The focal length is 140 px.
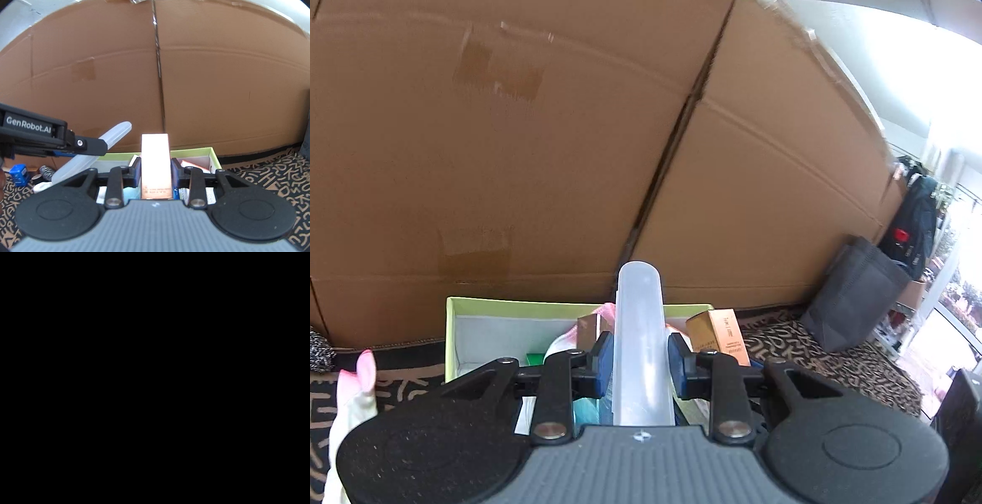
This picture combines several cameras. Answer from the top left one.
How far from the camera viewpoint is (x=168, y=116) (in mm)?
314

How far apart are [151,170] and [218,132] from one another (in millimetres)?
257

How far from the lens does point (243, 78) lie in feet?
0.937

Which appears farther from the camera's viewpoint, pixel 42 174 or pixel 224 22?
pixel 42 174

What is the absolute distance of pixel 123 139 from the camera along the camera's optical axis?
33.5 cm

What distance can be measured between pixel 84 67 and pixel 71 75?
0.122 feet

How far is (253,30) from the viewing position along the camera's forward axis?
0.804 feet

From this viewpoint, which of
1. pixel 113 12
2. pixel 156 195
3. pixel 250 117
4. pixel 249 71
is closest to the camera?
pixel 156 195

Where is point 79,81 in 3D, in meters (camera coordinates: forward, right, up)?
(0.287, -0.176, 0.103)

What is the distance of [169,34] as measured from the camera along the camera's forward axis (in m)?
0.262

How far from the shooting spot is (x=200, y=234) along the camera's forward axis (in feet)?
0.124

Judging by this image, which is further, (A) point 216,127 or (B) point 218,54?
(A) point 216,127

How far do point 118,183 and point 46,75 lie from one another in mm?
363

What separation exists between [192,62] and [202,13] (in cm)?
13.3

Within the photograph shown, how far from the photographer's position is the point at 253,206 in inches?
1.75

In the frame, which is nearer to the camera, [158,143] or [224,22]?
[158,143]

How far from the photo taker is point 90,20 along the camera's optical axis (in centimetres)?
24.4

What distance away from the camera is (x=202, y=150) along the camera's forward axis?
276 millimetres

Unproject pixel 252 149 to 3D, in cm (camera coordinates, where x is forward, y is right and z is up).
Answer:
(34.6, 27.8, -6.7)

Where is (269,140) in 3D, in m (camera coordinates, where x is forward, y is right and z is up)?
(0.338, 0.348, -0.046)

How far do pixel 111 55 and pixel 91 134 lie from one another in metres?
0.188

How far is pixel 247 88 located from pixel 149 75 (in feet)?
0.776

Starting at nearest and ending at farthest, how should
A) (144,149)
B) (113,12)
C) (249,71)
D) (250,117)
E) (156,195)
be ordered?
(156,195) → (144,149) → (113,12) → (249,71) → (250,117)
